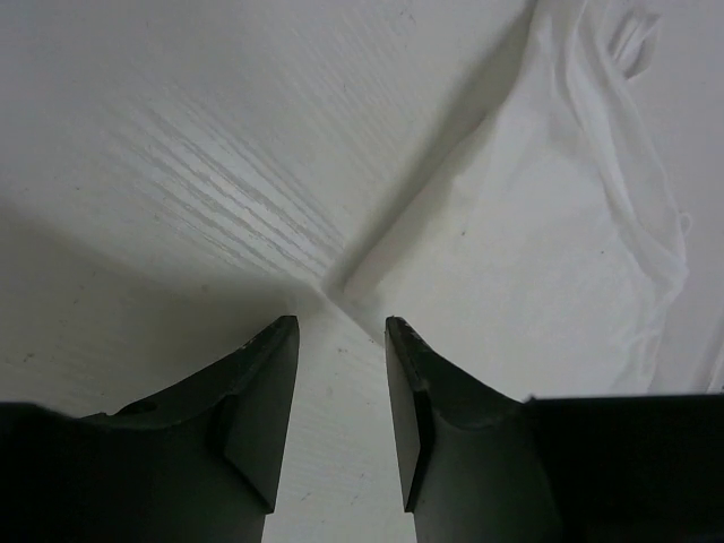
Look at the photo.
### Which is the more distant of the surface at (701, 438) and the surface at (284, 322)? Reply in plain English.
The surface at (284, 322) is more distant.

### What's the distance to the surface at (363, 310) from the camera position? Roughly is fine. Reply in plain English.
I'd estimate 18 centimeters.

### Depth check: which is nearer the camera, the surface at (204, 403) or the surface at (596, 50)? Reply in plain English.
The surface at (204, 403) is closest.

### How far does the surface at (361, 149) lie from the point of view of this shot? Roughly is fine. Reply in plain English.
The camera is 16 centimeters from the surface at (361, 149).

### What's the depth of the surface at (545, 316) in this frame? Roughly is fine. Reply in plain English.
Somewhere near 27 centimeters.

